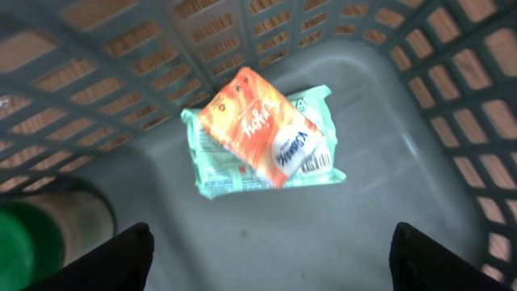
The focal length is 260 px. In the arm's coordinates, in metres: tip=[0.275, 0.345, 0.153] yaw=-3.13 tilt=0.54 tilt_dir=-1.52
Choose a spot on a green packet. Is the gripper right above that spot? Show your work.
Green packet: at (224, 176)
Where the gripper would land: (262, 198)
Offset right in the image: about -0.028 m
Offset up in the image: about 0.019 m
Image right, in the arm's axes = (cos(yaw), sin(yaw)) = (cos(-3.13), sin(-3.13)) = (-1.000, -0.012)
Image up, in the arm's axes = (-sin(yaw), cos(yaw)) = (0.012, -1.000)
Move = offset right * image right + offset up * image up = -0.028 * (-1.000, -0.012) + 0.019 * (0.012, -1.000) = (0.028, -0.019) m
Target = tip + move = (0.275, 0.345) + (0.028, -0.019) = (0.303, 0.326) m
Distance to move = sqrt(0.028^2 + (-0.019)^2) = 0.034 m
Lined up (within 0.02 m)? 0.034 >= 0.02, so no
